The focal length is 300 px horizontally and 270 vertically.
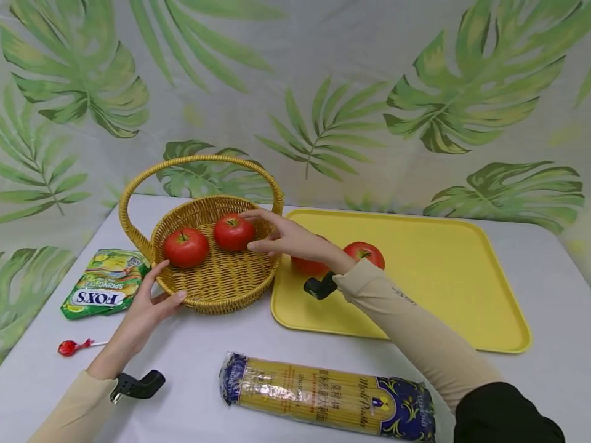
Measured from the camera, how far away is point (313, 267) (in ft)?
1.982

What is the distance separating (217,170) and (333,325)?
16.14 inches

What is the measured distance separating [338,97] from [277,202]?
0.204 m

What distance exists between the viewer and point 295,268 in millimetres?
595

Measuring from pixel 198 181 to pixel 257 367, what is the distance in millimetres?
450

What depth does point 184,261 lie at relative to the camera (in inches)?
20.92

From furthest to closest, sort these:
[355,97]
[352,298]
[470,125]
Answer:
[470,125], [355,97], [352,298]

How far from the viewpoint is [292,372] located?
1.433 feet

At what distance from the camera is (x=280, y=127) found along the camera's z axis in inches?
21.00

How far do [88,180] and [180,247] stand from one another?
10.38 inches

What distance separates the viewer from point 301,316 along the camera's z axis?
20.25 inches

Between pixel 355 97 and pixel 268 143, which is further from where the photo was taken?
pixel 268 143

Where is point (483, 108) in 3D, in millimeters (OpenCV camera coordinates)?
(286, -192, 480)

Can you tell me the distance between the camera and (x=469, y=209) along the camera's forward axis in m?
0.685

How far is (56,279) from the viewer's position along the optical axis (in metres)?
0.526

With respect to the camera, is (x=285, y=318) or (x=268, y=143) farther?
(x=268, y=143)

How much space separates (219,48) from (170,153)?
260 millimetres

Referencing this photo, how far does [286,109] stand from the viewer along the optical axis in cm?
49.9

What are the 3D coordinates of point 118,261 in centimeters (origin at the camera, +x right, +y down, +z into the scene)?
(-33.7, 8.4, 54.2)

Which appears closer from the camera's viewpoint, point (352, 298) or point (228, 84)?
point (352, 298)

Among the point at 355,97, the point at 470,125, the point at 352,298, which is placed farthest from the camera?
the point at 470,125

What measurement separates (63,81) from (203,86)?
24.3 centimetres

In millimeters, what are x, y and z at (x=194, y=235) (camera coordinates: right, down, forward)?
(-188, 29, 542)
